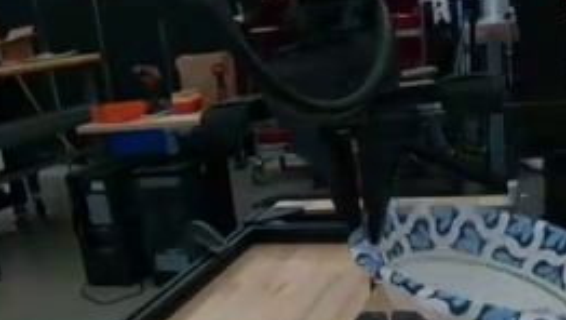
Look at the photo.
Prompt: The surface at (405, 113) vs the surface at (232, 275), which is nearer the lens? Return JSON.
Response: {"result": "surface at (405, 113)"}

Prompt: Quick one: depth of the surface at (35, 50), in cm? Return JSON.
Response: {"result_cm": 447}

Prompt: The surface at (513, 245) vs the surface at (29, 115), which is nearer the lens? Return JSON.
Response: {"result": "surface at (513, 245)"}

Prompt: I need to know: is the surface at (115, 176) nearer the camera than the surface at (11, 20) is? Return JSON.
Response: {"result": true}

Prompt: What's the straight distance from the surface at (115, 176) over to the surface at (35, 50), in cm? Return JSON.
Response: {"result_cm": 153}

